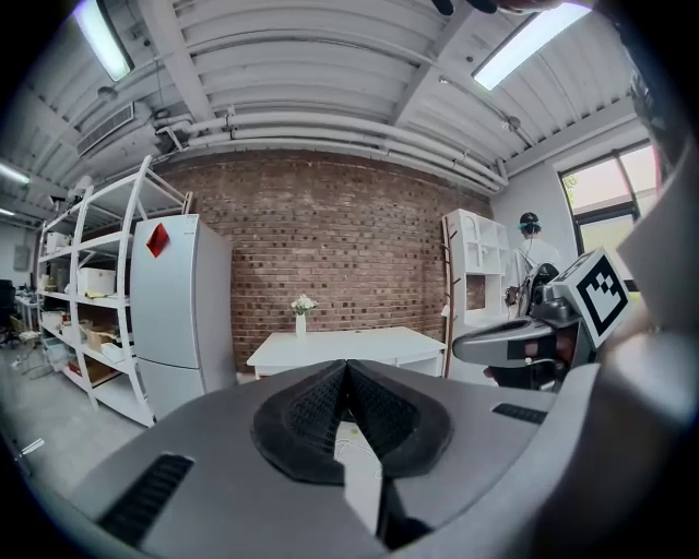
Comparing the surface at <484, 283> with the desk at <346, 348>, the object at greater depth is the surface at <484, 283>.
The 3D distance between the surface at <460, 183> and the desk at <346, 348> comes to two hundred fifty-eight centimetres.
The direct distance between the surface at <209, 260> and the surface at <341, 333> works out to one hundred twelve centimetres.
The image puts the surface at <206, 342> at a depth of seventy-nine centimetres.
